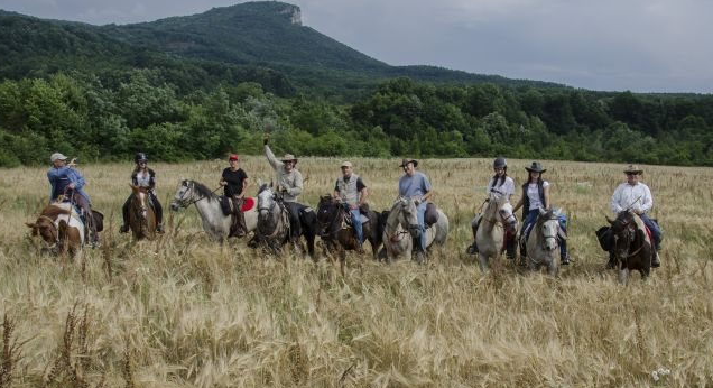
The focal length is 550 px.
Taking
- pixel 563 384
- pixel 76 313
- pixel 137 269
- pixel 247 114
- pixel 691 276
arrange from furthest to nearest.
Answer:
1. pixel 247 114
2. pixel 691 276
3. pixel 137 269
4. pixel 76 313
5. pixel 563 384

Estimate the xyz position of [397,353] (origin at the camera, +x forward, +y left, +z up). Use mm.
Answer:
(4268, -314, -1231)

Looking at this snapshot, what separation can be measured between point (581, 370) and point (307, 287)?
290 cm

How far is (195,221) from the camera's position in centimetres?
1552

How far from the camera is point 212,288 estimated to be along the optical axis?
20.4 ft

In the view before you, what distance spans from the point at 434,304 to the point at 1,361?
3689mm

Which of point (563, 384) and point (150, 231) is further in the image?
point (150, 231)

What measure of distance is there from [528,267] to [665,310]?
14.1 feet

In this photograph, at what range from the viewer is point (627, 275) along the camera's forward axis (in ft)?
31.0

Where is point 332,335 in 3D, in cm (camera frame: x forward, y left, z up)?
(455, 20, -117)

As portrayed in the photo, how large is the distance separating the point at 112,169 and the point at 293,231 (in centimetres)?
2737

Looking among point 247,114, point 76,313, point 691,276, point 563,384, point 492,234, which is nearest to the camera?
point 563,384

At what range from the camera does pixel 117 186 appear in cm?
2428

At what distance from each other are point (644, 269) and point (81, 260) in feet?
28.5

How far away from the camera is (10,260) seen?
7.11 m

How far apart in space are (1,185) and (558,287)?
960 inches

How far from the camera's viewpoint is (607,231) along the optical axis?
9879mm

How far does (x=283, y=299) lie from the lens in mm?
5874

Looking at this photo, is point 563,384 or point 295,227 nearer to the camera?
point 563,384

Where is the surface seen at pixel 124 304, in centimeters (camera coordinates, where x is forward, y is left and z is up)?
(506, 214, -102)

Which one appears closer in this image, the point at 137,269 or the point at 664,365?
the point at 664,365

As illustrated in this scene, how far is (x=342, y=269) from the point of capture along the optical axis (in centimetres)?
710

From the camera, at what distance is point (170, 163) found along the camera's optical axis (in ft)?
145
